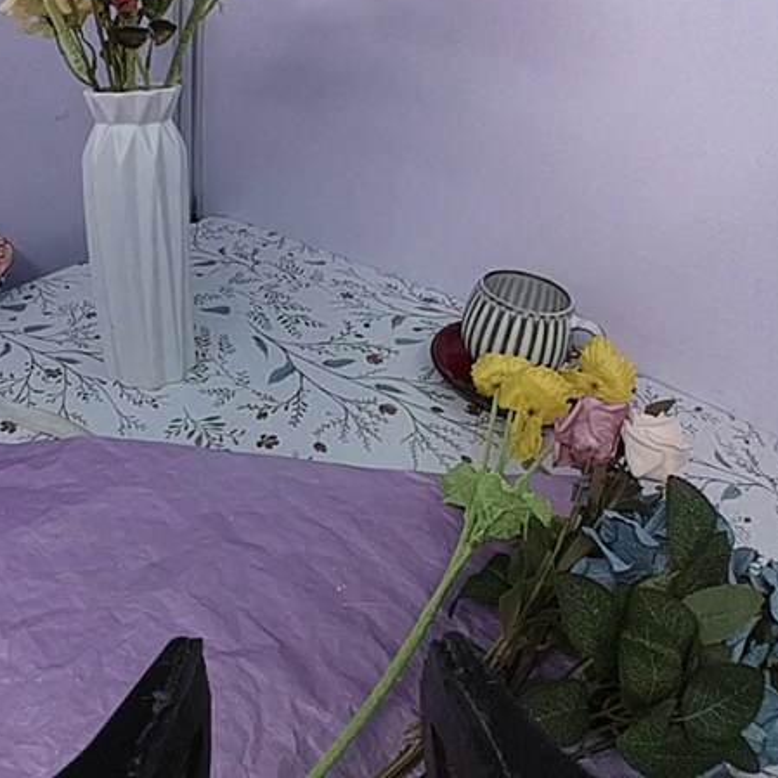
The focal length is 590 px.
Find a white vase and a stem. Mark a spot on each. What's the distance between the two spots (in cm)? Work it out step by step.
White vase: at (134, 162), depth ≈ 38.0 cm
Stem: at (465, 548), depth ≈ 31.9 cm
Offset across the image ≈ 32.2 cm
Depth offset = 38.0 − 31.9 = 6.1 cm
Total distance = √(offset across the image² + depth offset²) = √(32.2² + 6.1²) = 32.8 cm
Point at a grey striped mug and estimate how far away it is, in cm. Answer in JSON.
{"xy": [518, 314], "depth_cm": 45.8}
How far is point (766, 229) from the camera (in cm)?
40.6
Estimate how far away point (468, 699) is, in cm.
6.9
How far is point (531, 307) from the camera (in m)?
0.507
